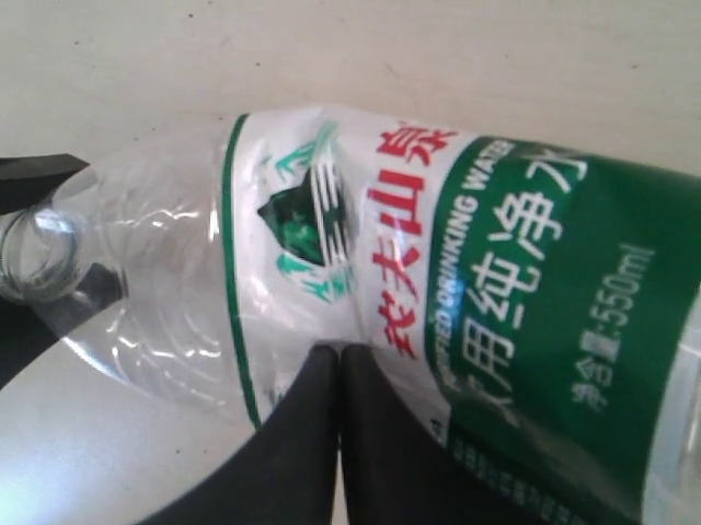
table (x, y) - x=330, y=56
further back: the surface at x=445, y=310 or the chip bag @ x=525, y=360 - No chip bag in this image.
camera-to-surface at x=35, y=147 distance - 20.3 centimeters.
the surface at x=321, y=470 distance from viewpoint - 7.2 centimeters.
